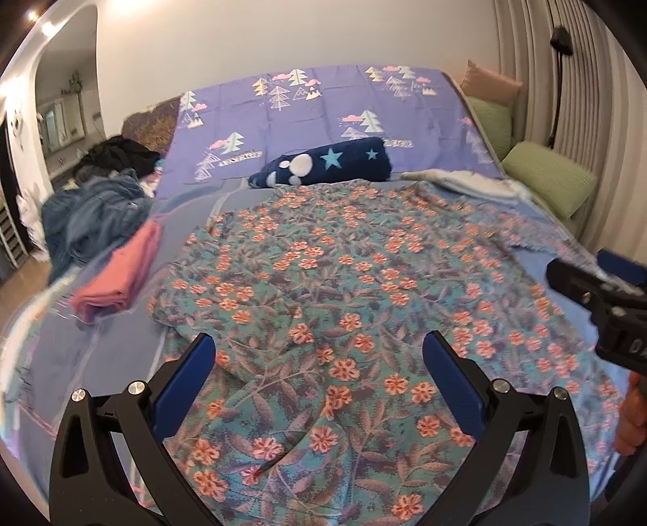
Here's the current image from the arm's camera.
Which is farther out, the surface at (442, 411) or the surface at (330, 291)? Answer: surface at (330, 291)
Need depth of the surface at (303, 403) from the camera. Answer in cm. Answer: 13.8
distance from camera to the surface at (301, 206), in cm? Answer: 41.3
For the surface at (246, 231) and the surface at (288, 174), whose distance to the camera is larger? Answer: surface at (288, 174)
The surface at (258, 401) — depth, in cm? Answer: 13.0
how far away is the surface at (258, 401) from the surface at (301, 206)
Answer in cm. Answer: 33.5
